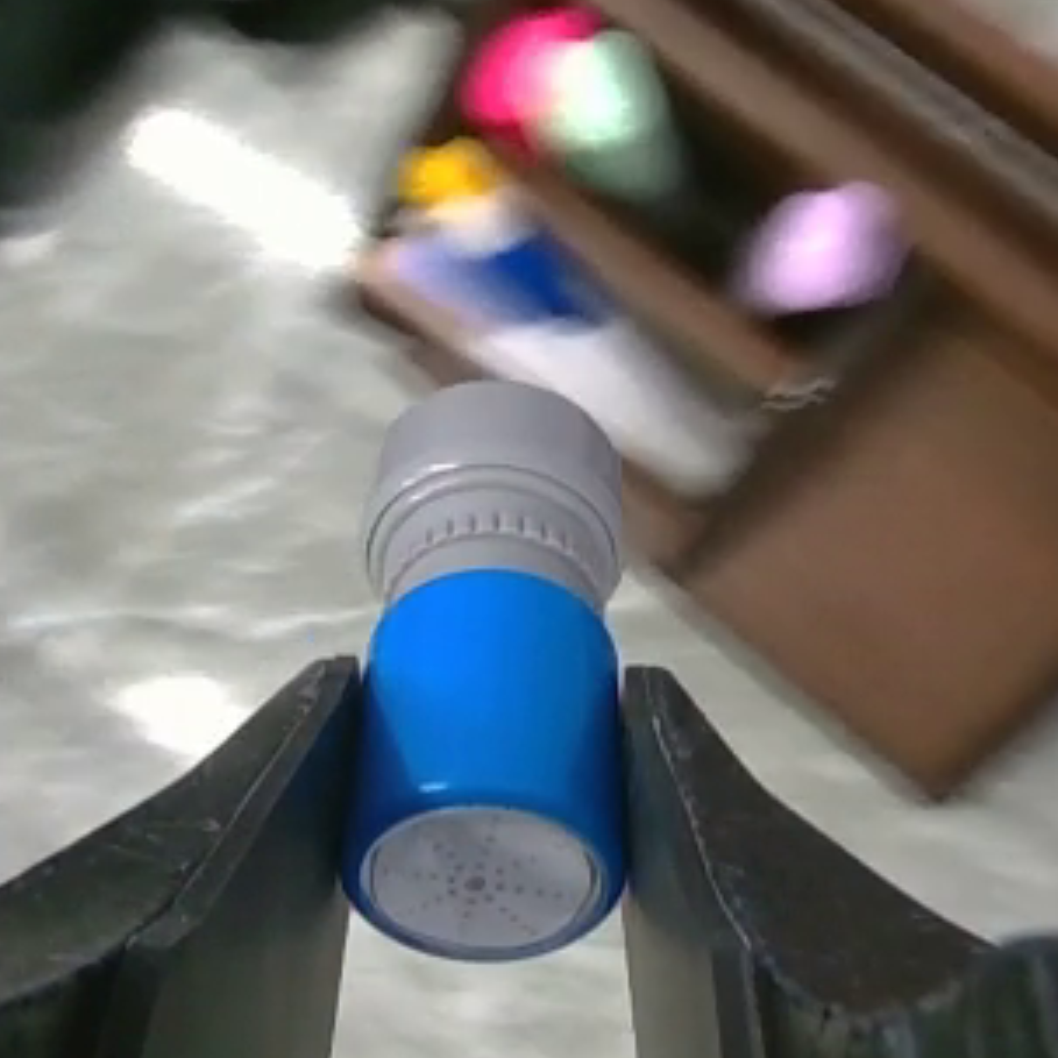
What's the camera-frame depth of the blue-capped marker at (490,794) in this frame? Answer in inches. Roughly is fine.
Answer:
5 in
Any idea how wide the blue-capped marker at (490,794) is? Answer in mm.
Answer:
25 mm
